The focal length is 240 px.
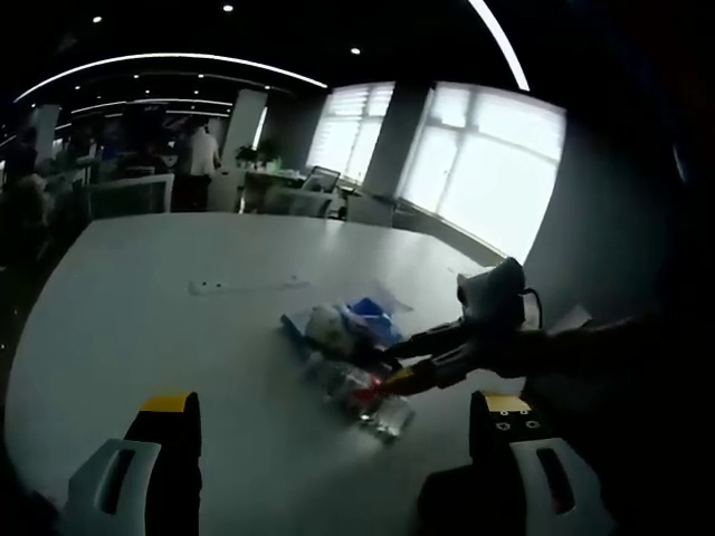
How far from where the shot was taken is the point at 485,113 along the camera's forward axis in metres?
1.715

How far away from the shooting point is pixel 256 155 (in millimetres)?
3040

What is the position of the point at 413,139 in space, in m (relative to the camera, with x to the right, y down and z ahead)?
(0.824, -1.775, 2.463)

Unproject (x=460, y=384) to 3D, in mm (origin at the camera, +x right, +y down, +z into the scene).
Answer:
(218, 196, 388)

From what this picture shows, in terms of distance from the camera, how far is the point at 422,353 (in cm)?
31.3

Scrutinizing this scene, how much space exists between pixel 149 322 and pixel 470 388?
0.620 meters

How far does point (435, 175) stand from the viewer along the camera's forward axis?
2.415 m

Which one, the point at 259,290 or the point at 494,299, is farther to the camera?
the point at 259,290

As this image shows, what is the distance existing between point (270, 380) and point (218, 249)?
1.451 ft

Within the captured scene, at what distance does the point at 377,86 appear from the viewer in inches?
110.89

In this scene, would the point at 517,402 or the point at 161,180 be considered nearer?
the point at 517,402

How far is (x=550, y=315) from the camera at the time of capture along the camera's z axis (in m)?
1.447

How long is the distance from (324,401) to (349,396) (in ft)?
0.126

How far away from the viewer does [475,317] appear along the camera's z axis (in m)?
0.249

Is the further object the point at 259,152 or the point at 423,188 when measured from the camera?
the point at 259,152

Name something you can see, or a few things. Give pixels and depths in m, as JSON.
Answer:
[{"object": "blue packets", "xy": [374, 318], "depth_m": 0.387}, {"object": "bottle", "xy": [366, 399], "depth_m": 0.315}]

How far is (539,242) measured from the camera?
1534 millimetres

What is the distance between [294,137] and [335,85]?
4.902 feet
